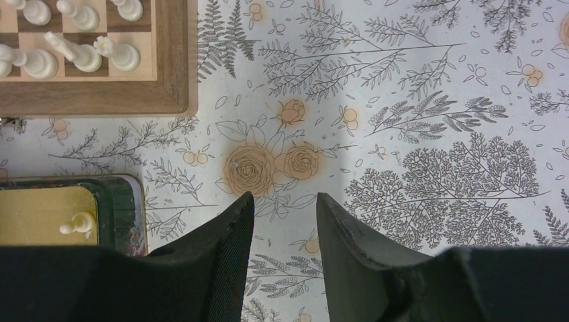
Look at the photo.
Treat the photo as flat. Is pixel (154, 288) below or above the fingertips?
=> below
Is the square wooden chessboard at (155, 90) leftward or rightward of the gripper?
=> left
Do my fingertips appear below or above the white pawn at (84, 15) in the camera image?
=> below
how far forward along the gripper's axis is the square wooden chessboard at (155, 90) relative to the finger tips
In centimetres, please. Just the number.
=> 8.6
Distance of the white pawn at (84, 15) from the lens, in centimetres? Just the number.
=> 19.1
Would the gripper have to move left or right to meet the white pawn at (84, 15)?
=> left
